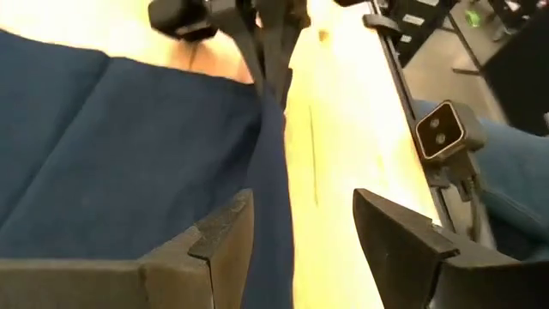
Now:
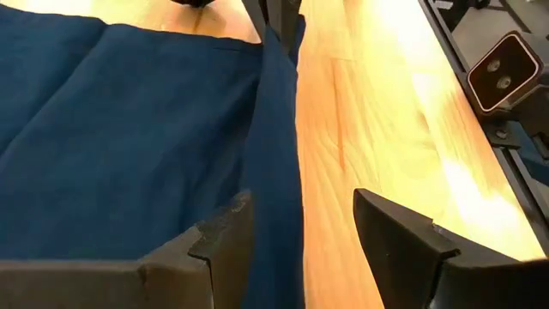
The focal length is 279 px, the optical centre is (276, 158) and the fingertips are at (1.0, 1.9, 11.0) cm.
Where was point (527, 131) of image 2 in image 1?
[453, 180]
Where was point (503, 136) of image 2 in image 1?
[438, 178]
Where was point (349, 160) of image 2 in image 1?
[322, 194]
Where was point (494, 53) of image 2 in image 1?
[435, 114]
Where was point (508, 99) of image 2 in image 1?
[442, 153]
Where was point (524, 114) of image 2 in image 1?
[453, 166]
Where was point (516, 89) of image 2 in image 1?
[448, 146]
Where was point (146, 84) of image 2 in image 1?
[150, 122]
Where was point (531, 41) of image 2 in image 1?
[460, 110]
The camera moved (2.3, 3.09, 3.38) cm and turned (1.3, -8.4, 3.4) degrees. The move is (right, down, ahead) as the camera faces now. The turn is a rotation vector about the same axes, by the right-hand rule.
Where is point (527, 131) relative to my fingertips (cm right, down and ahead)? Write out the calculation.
In image 1: (453, 180)
Lens distortion: small
With the camera's turn undone = (453, 180) rotated by (-1.3, 8.4, -3.4) degrees = (519, 176)
Disparity in y = 176 - 131 = 45 px
Pixels from centre = 176 - 158 = 18 px
Depth = (focal length * move down - pixels from centre * move ahead) / disparity = (279 * 3.09 - 18 * 3.38) / 45 = (862.11 - 60.84) / 45 = 801.27 / 45 = 17.8 cm
Right of the camera ~ 16.3 cm
Down from the camera ~ -1.7 cm
Offset = (right, down, depth) - fingertips = (16.3, -1.7, 17.8) - (1.0, 1.9, 11.0) = (15.3, -3.6, 6.8) cm
Would the fingertips close on that exact spot? no
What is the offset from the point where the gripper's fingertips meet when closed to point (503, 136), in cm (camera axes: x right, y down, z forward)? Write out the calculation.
In image 1: (438, 178)
Lens distortion: small
With the camera's turn undone = (438, 178) rotated by (-1.3, 8.4, -3.4) degrees = (500, 175)
Disparity in y = 175 - 136 = 39 px
Pixels from centre = 175 - 158 = 17 px
Depth = (focal length * move down - pixels from centre * move ahead) / disparity = (279 * 3.09 - 17 * 3.38) / 39 = (862.11 - 57.46) / 39 = 804.65 / 39 = 20.6 cm
Right of the camera ~ 17.0 cm
Down from the camera ~ -1.6 cm
Offset = (right, down, depth) - fingertips = (17.0, -1.6, 20.6) - (1.0, 1.9, 11.0) = (16.0, -3.5, 9.6) cm
Would the fingertips close on that exact spot? no
